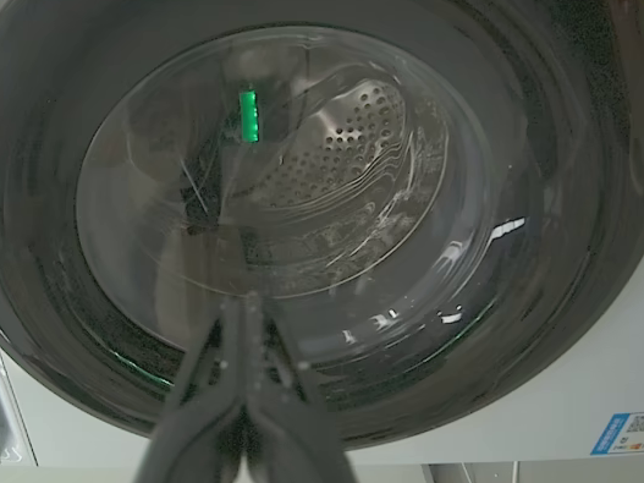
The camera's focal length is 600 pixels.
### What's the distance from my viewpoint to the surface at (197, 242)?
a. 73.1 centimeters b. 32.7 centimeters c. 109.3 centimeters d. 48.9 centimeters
d. 48.9 centimeters

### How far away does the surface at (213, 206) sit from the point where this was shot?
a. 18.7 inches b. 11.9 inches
a. 18.7 inches

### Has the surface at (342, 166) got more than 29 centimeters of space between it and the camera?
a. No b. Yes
b. Yes

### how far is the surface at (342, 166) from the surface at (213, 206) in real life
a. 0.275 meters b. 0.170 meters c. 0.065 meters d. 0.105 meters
d. 0.105 meters

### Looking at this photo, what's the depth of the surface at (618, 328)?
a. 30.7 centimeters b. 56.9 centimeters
b. 56.9 centimeters

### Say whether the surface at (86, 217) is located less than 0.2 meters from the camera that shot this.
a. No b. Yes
a. No

